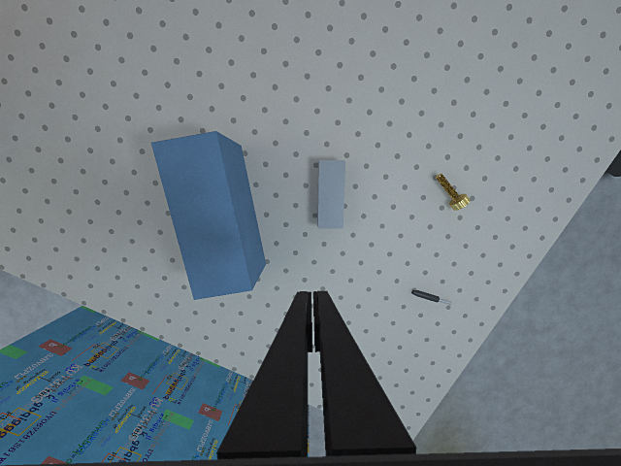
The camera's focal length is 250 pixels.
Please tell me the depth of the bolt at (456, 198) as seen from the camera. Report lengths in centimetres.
27.7
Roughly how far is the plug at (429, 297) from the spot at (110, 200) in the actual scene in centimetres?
38.8
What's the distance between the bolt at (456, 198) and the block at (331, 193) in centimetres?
13.9
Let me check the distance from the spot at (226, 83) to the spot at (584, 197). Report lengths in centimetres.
42.1
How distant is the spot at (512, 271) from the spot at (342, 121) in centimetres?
27.1
